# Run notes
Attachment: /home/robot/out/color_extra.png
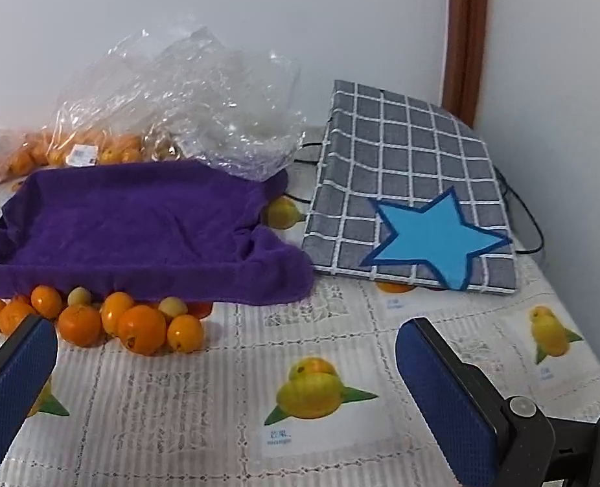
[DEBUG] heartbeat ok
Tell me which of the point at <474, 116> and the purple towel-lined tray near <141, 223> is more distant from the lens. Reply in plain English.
It's the point at <474, 116>.
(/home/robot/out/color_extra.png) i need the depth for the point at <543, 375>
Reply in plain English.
I'd estimate 30.6 cm.
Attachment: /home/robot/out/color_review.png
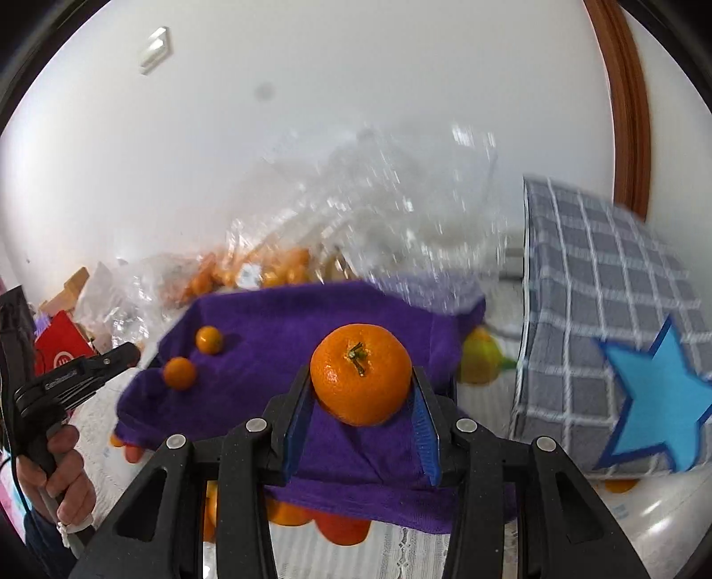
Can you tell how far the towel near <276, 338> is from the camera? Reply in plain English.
I'd estimate 29.2 cm.
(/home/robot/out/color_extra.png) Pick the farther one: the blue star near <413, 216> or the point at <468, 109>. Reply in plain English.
The point at <468, 109>, I'd say.
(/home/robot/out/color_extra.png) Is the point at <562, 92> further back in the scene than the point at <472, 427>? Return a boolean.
True
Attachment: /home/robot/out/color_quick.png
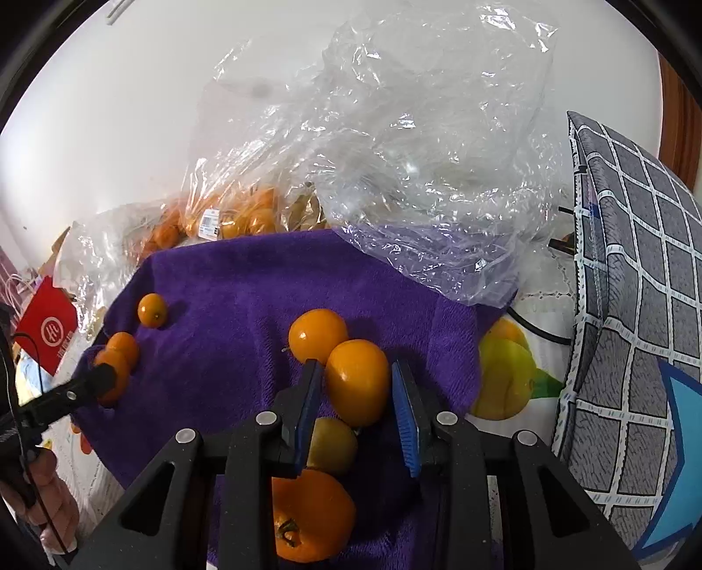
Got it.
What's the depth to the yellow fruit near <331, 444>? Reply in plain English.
Close to 10.1 cm.
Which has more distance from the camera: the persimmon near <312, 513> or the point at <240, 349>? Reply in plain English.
The point at <240, 349>, by depth.
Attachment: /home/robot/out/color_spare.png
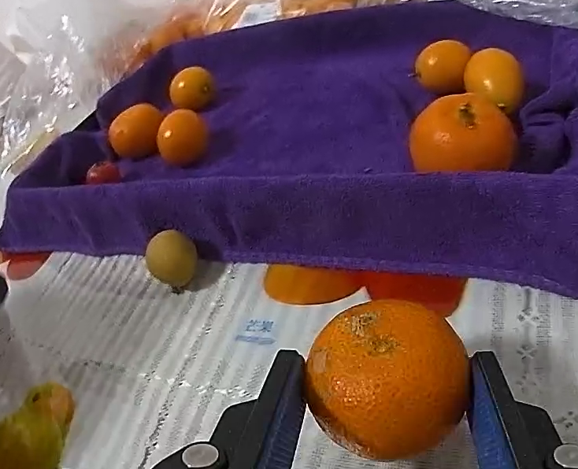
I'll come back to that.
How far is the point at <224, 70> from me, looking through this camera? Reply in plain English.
The camera is 38.0 cm from the point at <224, 70>.
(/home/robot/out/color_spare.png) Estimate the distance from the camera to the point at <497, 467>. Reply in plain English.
Depth: 7.7 cm.
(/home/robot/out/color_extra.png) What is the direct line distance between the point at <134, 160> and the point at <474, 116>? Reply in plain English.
That's roughly 60.0 cm.
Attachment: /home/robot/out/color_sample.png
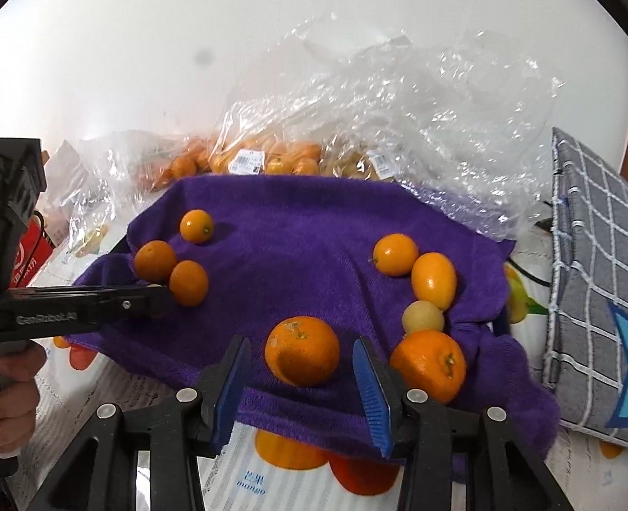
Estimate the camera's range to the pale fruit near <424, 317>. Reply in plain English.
The depth is 15.1 cm.
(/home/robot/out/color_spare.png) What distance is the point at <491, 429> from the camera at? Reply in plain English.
Depth: 8.6 cm.
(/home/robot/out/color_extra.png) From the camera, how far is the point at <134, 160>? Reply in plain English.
54.9 cm from the camera.
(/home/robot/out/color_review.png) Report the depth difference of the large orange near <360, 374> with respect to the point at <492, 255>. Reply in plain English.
Something like -12.5 cm.
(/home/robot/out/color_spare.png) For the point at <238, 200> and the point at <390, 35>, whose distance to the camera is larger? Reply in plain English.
Probably the point at <390, 35>.
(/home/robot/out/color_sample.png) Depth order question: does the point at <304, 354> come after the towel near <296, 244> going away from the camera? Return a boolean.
False
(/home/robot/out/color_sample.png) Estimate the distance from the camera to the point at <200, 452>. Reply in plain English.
The depth is 5.8 cm.
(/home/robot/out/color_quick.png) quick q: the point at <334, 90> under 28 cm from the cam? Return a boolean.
True
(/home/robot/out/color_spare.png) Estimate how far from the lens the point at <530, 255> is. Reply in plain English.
About 14.7 cm.
